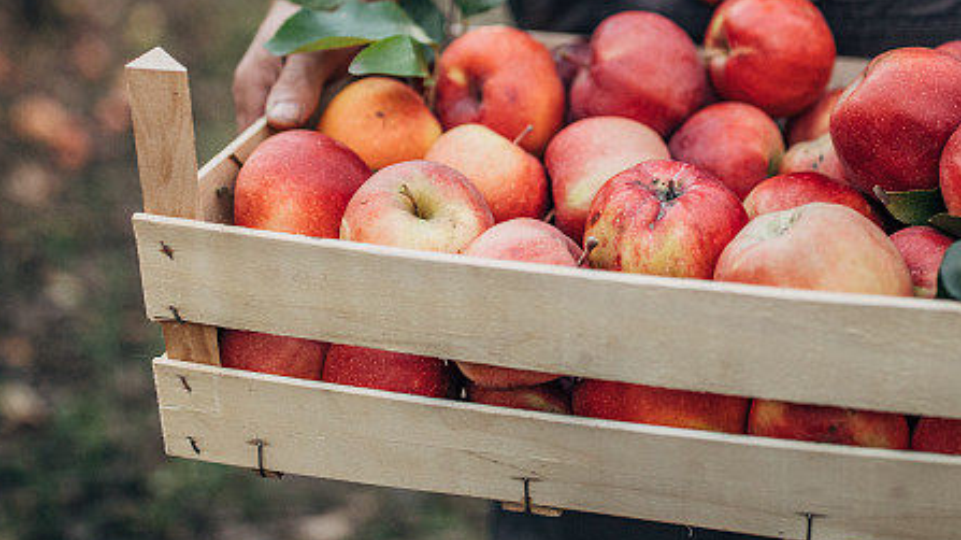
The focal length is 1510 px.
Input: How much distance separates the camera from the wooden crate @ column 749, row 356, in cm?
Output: 62.2 centimeters
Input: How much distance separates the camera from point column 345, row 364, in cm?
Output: 69.6 centimeters
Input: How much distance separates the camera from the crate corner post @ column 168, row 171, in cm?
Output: 68.6 centimeters
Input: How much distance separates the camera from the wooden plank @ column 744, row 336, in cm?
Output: 62.0 centimeters
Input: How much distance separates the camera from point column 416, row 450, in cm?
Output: 68.1 centimeters
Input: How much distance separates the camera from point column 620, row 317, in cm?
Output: 62.9 centimeters
